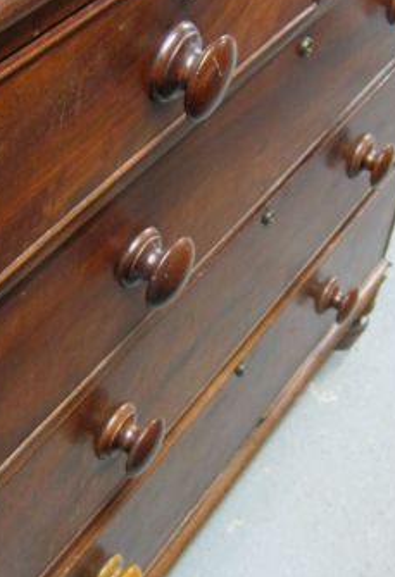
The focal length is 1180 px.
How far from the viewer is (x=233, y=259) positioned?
1.05m

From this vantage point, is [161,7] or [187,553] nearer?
[161,7]

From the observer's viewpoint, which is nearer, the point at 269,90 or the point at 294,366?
the point at 269,90

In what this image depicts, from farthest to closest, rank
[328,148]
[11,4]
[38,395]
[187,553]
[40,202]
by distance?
[187,553] > [328,148] > [38,395] > [40,202] > [11,4]

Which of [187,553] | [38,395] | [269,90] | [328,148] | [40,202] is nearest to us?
[40,202]

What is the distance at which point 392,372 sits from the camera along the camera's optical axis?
1.70 meters

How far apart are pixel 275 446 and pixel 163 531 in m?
0.38

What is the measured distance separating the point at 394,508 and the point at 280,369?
27cm

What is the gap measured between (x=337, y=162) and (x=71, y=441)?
49cm

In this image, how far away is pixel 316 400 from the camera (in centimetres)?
164

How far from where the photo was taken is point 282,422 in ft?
5.24

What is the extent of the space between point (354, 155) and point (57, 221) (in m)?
0.62

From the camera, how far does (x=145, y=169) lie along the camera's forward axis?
76 cm

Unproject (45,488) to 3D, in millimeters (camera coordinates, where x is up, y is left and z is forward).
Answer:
(-146, 111, 860)

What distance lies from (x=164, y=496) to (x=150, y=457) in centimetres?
20

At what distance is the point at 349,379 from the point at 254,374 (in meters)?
0.42

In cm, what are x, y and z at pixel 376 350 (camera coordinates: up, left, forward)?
(-9, -26, 173)

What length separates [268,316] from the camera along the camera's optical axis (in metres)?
1.24

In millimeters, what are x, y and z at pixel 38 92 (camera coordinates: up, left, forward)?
(100, 81, 596)

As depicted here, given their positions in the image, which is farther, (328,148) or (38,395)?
(328,148)

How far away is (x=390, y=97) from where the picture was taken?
4.27 feet

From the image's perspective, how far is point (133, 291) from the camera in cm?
84

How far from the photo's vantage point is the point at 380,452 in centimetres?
158
